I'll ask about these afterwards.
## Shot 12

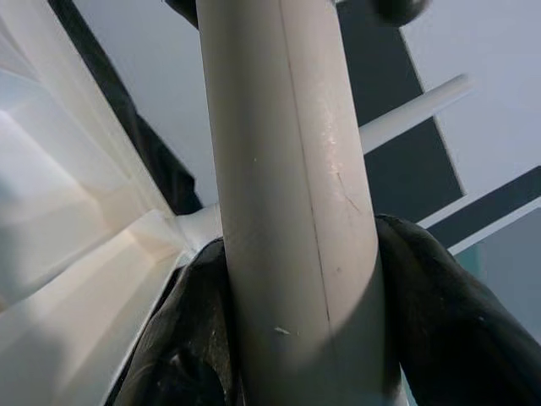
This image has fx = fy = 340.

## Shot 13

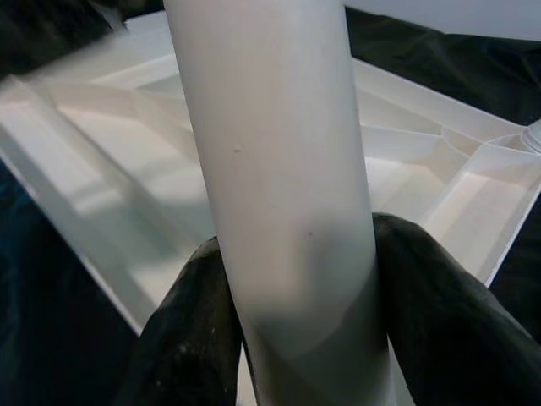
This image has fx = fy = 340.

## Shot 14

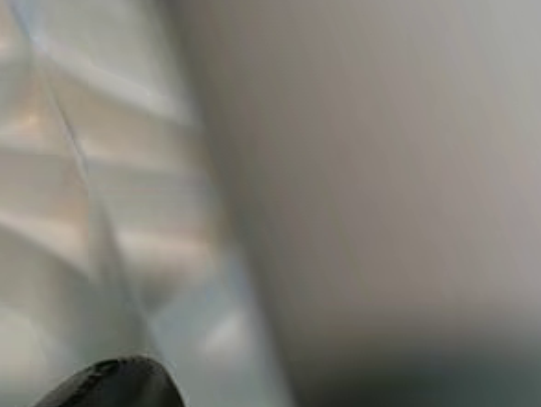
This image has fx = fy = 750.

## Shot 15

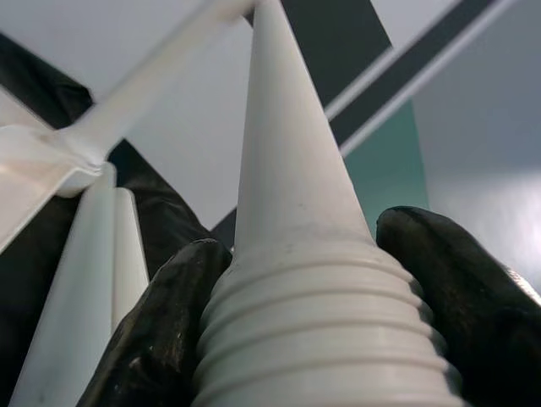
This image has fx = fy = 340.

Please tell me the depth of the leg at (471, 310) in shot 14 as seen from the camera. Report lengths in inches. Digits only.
2.5
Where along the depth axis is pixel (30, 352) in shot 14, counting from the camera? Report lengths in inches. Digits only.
9.7
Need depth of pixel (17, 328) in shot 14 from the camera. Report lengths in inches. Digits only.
9.9
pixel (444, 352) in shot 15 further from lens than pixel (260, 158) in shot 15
No.
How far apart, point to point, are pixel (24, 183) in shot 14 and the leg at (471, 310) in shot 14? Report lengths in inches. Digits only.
10.9
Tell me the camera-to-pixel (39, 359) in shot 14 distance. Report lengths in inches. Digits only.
9.6
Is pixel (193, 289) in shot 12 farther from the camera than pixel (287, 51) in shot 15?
No.
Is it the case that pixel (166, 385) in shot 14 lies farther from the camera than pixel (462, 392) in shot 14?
Yes.
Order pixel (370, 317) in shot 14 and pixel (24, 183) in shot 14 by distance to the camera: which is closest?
pixel (370, 317) in shot 14
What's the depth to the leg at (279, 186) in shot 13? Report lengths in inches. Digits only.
2.5
